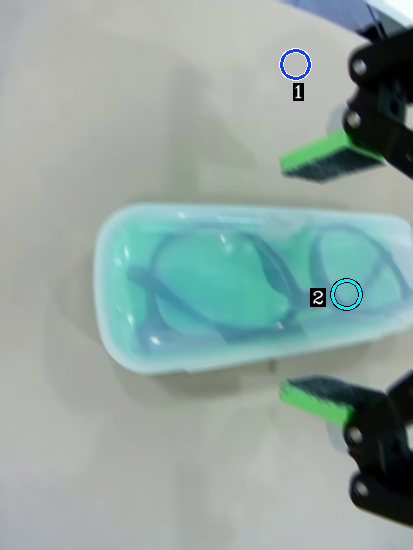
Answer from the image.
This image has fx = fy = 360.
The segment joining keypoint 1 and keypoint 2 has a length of 14.9cm.
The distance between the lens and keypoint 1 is 19.4cm.
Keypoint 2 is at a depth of 15.1cm.
